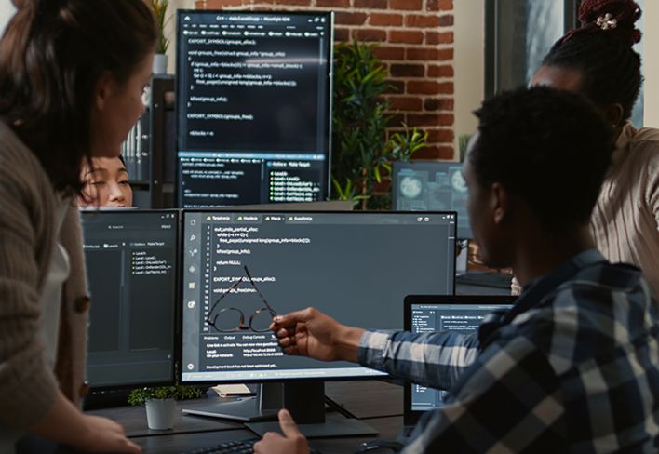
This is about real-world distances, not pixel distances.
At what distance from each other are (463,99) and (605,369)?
5251 mm

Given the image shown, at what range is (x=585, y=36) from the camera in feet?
7.05

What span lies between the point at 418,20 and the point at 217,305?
442 centimetres

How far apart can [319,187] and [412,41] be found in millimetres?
2074

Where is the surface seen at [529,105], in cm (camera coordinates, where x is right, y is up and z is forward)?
(22, 14, 125)

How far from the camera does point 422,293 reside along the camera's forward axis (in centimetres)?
221

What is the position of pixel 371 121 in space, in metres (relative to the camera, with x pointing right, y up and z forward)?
(0.22, 0.55, 5.79)

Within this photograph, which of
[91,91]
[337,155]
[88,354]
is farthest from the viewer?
[337,155]

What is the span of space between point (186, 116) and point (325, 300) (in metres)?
2.45

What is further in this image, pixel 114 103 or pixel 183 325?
pixel 183 325

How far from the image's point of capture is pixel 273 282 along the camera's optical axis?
84.5 inches

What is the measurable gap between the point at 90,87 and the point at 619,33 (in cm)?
124

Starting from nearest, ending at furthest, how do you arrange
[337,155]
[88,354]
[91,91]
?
1. [91,91]
2. [88,354]
3. [337,155]

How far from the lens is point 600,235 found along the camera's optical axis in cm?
214

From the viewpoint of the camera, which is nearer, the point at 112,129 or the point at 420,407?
the point at 112,129

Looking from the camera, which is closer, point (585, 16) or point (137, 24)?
point (137, 24)

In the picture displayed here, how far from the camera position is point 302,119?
14.9 feet

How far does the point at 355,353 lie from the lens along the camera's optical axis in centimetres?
188

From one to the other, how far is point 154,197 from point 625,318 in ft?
12.0

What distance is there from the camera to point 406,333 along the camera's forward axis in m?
1.86

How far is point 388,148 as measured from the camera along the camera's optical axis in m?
6.07

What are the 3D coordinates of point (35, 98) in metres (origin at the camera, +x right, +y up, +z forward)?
(-0.34, 0.15, 1.29)

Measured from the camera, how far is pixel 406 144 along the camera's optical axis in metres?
6.01
